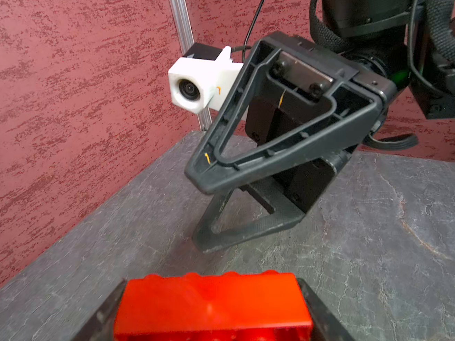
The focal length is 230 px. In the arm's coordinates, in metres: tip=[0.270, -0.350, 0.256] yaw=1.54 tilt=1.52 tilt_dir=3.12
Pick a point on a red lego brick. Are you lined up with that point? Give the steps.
Red lego brick: at (212, 309)
Spot straight below the gripper: (211, 291)
Gap right in the picture ≈ 0.002 m
Gap up in the picture ≈ -0.015 m
Picture right, in the arm's axes = (cos(yaw), sin(yaw)) = (cos(1.54), sin(1.54)) = (0.031, 1.000)
Picture up, in the arm's axes = (-sin(yaw), cos(yaw)) = (-1.000, 0.031)
Move = gap right × picture right + gap up × picture up = 0.002 × (0.031, 1.000) + (-0.015) × (-1.000, 0.031) = (0.015, 0.002) m
Target = tip + move = (0.270, -0.350) + (0.015, 0.002) = (0.285, -0.348) m
Distance to move = √(0.015² + 0.002²) = 0.015 m
Lined up (within 0.02 m)? 0.015 < 0.02, so yes
